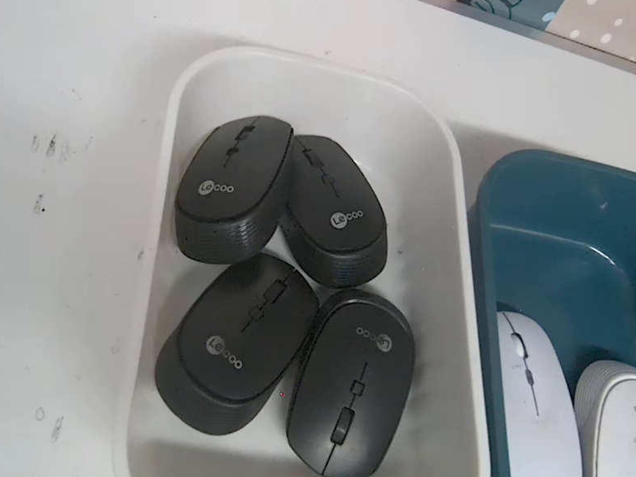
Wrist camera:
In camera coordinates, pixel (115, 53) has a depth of 36.2 centimetres.
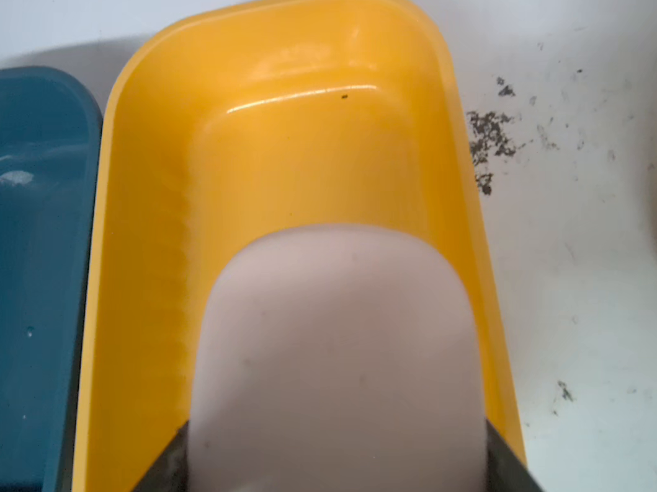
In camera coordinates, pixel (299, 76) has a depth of 23.9 centimetres.
